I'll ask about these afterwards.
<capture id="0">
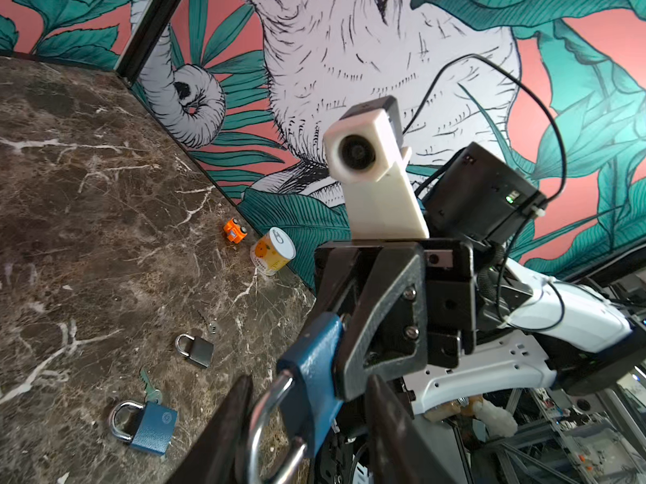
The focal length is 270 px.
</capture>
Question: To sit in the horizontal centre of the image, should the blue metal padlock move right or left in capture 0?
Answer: right

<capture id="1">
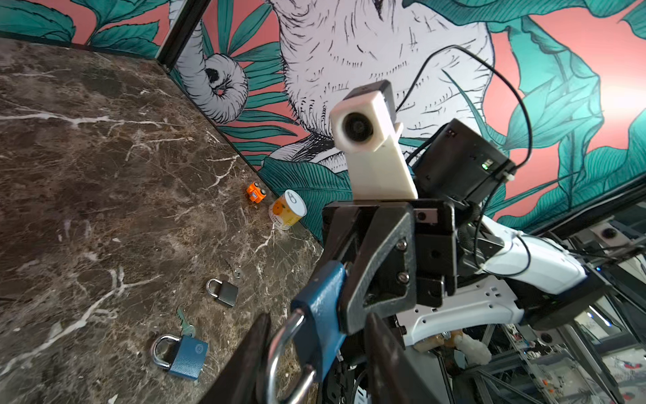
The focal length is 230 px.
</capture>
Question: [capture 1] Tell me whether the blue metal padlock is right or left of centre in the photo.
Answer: left

